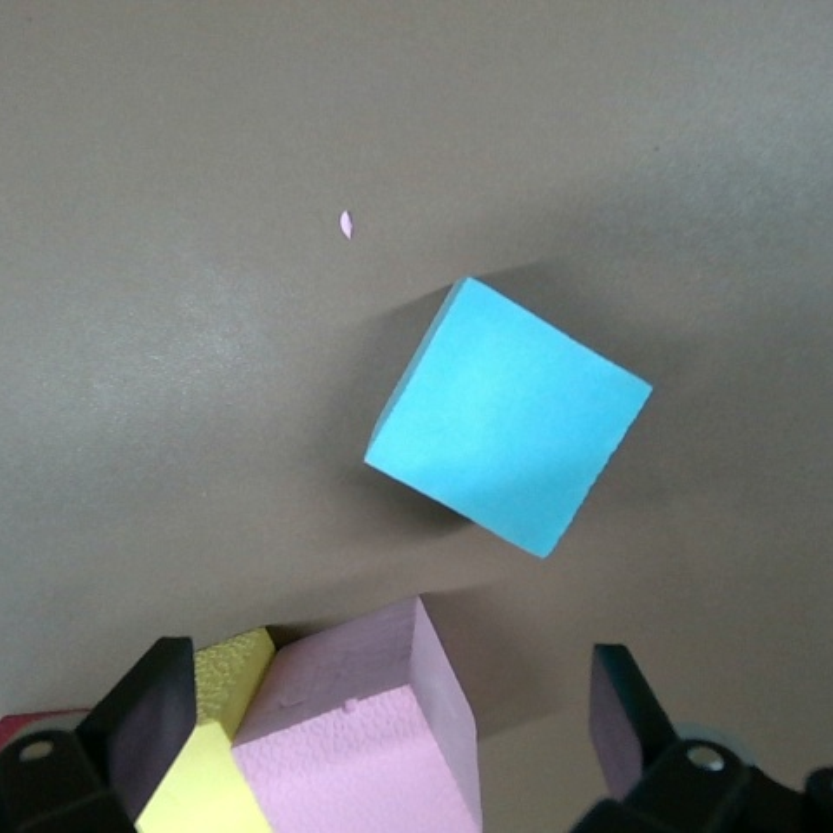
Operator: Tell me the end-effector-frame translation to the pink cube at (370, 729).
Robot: Left 0.4 in / down 1.3 in / forward 1.4 in.
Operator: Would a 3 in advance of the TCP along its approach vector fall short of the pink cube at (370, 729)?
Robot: No.
